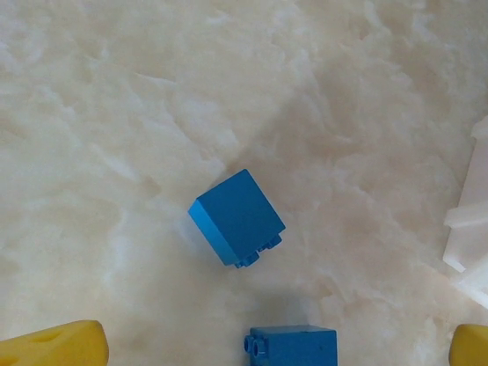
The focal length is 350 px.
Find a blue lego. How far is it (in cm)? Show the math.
Position in the image: (233, 215)
Edges: (214, 187), (259, 252)
Size in pixels = sqrt((259 - 214)^2 + (252 - 187)^2) = 79 px
Actual size: about 4.0 cm
Distance = focal length * actual size / size in pixels = 350 * 4.0 / 79 = 17.7 cm
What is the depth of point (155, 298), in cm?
18.4
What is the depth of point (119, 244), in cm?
18.2
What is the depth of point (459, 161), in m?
0.290
